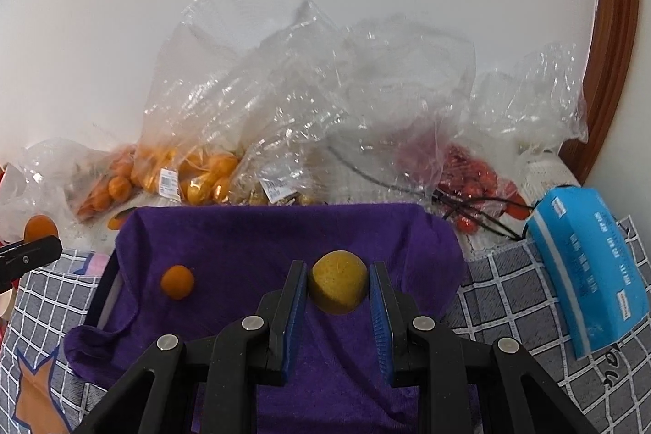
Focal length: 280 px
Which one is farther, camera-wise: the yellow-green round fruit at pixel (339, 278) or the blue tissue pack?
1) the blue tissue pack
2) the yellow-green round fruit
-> 1
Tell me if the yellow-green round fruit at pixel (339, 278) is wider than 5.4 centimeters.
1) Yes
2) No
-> 2
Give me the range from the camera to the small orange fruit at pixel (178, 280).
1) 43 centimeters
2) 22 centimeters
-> 2
